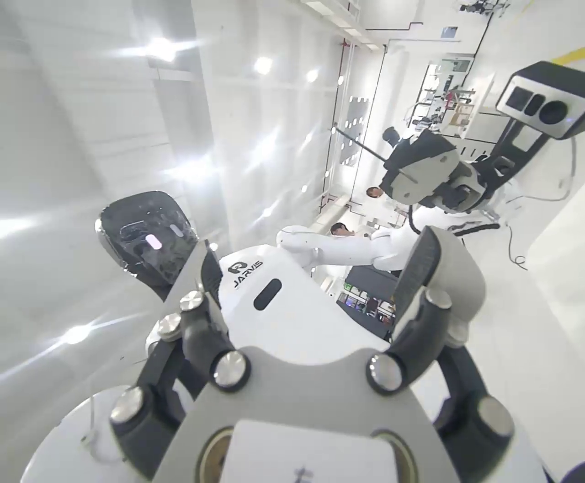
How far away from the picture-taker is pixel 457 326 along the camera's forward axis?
0.073m

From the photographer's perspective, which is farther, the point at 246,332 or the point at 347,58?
the point at 347,58

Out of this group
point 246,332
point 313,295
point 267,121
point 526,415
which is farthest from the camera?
point 267,121

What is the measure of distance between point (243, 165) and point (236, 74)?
1.969 m

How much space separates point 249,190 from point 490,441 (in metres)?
6.090

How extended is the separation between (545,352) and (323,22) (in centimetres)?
804.2

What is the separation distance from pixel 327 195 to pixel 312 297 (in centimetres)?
849.7

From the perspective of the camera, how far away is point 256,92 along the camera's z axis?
4.996m

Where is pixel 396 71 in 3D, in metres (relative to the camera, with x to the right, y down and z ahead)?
(2.726, -4.843, 6.397)

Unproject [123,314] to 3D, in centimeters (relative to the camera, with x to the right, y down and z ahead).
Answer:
(-364.6, 173.5, 397.6)

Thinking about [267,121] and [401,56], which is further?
[401,56]

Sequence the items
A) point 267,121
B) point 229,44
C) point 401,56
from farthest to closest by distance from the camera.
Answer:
1. point 401,56
2. point 267,121
3. point 229,44

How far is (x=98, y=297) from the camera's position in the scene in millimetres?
3608

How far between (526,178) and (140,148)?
5.717 metres

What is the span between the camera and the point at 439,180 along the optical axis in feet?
0.590

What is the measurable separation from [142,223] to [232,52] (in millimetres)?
5531

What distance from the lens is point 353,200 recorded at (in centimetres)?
827.9

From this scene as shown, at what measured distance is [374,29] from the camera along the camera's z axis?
612.4cm

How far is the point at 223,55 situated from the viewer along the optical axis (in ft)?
13.959

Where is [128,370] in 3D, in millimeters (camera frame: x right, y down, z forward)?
(-3749, 2973, 4198)

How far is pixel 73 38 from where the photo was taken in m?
2.839

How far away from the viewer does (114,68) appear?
3.289m

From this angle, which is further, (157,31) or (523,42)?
(157,31)
